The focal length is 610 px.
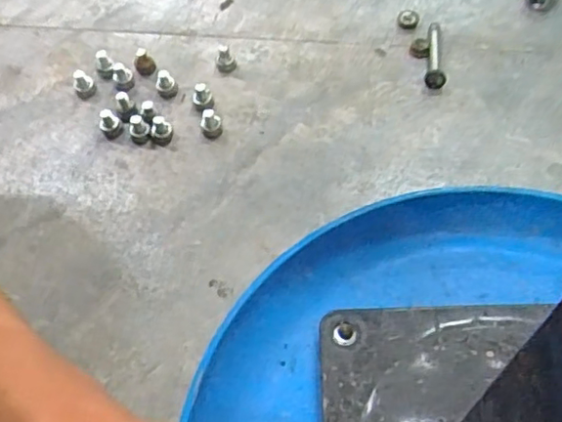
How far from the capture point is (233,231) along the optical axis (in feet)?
1.212

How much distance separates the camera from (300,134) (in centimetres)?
40.7

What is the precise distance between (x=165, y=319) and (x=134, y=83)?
0.614ft

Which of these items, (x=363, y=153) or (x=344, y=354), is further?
(x=363, y=153)

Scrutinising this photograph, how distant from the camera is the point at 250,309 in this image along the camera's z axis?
0.315 meters

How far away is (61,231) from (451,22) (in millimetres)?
314

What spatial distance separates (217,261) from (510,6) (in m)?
0.299

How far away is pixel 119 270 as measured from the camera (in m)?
0.359

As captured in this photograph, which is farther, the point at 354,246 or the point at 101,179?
the point at 101,179

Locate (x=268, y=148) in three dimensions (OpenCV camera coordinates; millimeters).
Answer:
(-8, -41, 402)

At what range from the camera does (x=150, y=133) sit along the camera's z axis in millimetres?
407

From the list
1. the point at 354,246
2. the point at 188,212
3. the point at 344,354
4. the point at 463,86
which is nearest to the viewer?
the point at 344,354

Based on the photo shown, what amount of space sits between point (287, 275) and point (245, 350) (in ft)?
0.147

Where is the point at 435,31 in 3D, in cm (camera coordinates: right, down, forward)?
(11.3, -13.1, 44.6)

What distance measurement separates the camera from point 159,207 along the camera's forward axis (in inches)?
15.10

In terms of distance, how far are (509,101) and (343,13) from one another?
0.468 feet

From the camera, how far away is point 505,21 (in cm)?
45.5

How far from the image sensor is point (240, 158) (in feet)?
1.309

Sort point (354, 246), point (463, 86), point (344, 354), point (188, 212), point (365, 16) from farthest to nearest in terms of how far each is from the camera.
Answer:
point (365, 16), point (463, 86), point (188, 212), point (354, 246), point (344, 354)

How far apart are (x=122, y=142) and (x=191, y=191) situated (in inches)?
2.60

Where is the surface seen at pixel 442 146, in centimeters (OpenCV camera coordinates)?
(10.5, -4.2, 39.8)

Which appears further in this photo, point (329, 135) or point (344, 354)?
point (329, 135)

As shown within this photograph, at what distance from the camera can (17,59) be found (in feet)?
1.523
